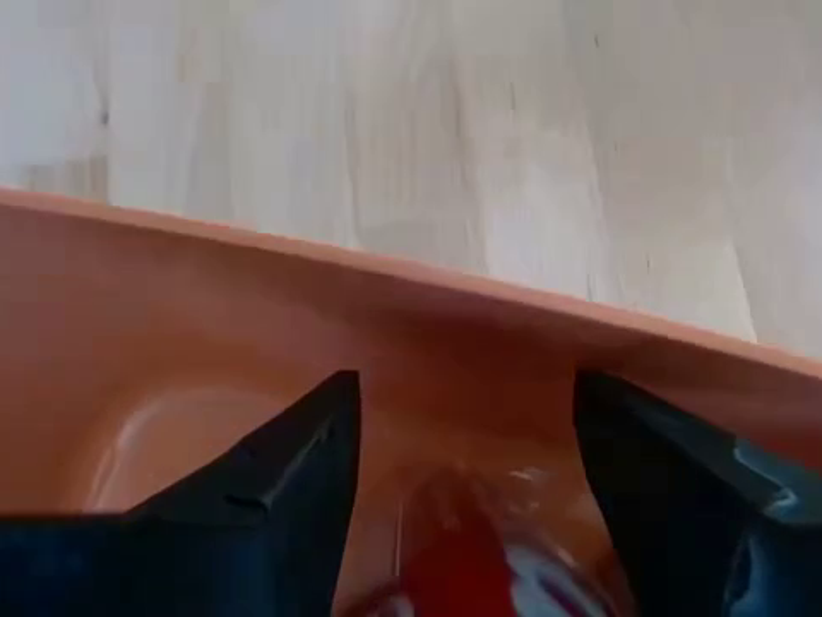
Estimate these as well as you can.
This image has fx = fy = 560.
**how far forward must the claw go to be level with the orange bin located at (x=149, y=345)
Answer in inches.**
1.5 in.

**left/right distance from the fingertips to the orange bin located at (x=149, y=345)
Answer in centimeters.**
8.3 cm to the left.

